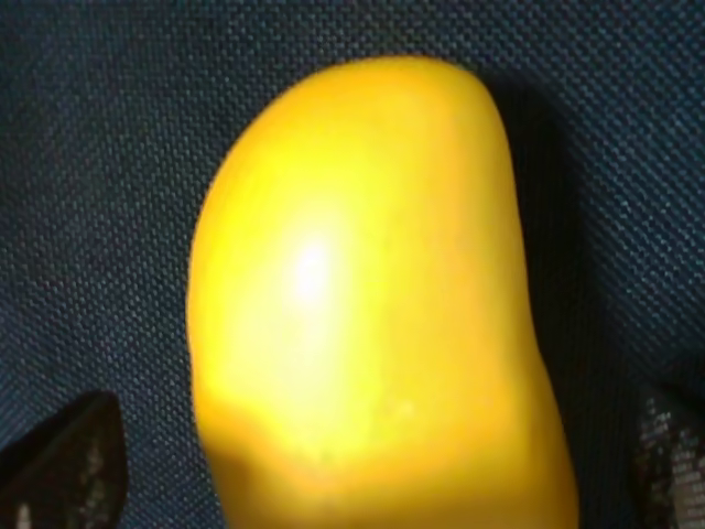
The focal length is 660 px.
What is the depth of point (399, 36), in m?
0.133
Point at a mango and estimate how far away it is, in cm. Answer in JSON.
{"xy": [364, 287], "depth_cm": 9.6}
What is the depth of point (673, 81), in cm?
13.1
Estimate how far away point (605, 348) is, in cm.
14.7
